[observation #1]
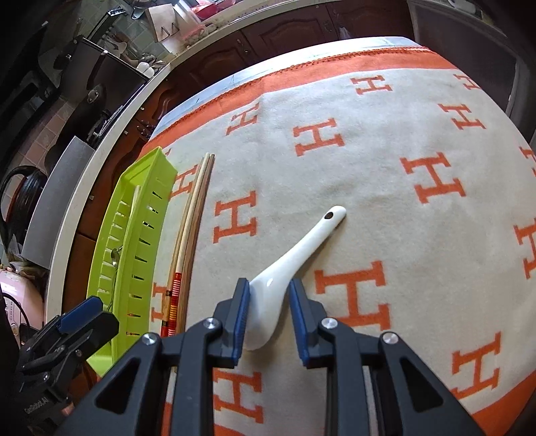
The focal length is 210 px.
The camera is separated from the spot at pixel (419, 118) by 13.7 cm.
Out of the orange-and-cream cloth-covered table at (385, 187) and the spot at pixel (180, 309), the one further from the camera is the spot at pixel (180, 309).
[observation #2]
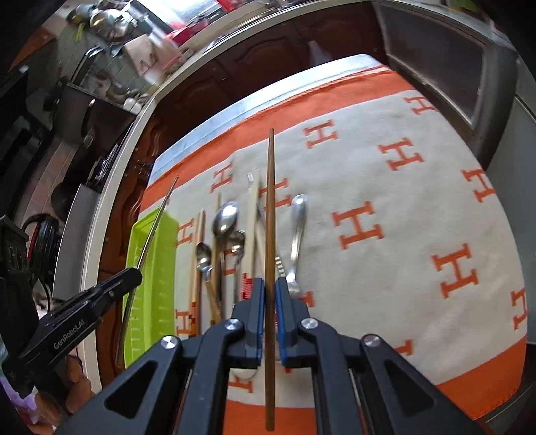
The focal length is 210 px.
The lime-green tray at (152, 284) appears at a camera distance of 25.7 cm.
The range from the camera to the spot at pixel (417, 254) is 15.8 cm.
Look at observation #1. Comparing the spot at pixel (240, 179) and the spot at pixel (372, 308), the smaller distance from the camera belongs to the spot at pixel (372, 308).
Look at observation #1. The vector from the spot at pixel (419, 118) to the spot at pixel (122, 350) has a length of 36.7 cm.
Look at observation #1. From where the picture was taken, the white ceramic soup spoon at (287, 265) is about 12.3 cm away.
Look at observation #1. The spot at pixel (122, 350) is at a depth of 13.6 cm.
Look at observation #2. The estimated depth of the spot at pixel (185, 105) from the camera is 79.7 cm.
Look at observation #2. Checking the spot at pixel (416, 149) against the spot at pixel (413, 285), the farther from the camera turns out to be the spot at pixel (416, 149).
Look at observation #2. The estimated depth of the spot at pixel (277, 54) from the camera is 62.6 cm.
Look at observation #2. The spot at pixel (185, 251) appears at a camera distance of 31.2 cm.
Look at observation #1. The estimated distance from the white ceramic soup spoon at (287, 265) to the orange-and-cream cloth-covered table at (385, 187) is 9.2 cm.
